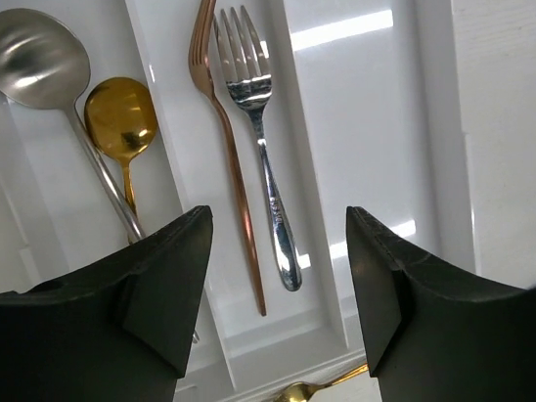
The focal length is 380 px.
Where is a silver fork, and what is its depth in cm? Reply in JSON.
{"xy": [247, 79], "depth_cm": 22.7}
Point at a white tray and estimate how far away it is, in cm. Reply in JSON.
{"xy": [363, 112], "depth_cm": 26.5}
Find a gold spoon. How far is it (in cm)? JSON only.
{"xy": [304, 387], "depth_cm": 30.1}
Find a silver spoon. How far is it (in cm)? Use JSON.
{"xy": [30, 57], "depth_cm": 19.0}
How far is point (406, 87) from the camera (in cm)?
27.0
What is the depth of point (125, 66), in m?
0.220
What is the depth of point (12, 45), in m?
0.186
